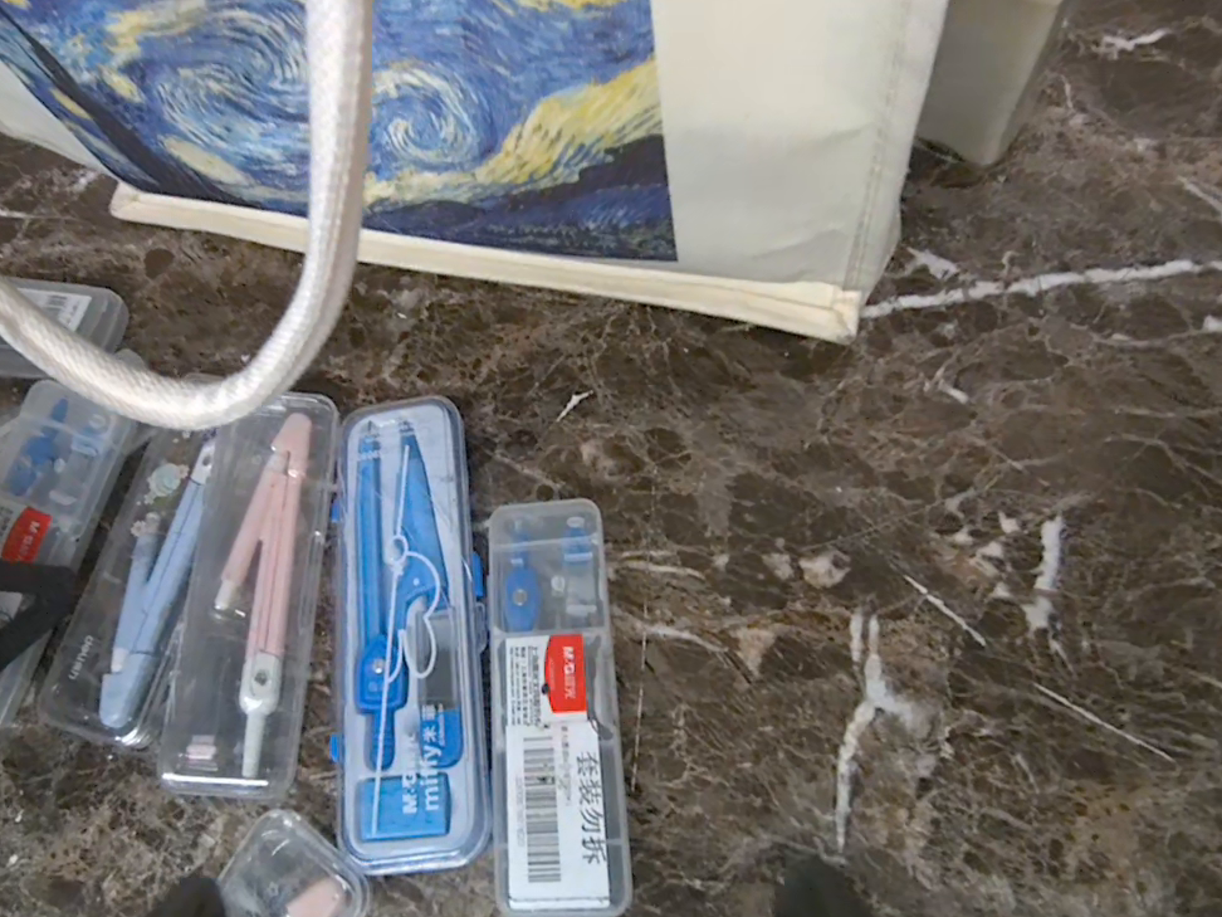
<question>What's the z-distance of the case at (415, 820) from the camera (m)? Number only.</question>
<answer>0.269</answer>
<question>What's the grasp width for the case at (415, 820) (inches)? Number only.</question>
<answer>2.1</answer>
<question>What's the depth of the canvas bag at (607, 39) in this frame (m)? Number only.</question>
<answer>0.216</answer>
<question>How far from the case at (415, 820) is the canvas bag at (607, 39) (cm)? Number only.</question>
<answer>22.3</answer>
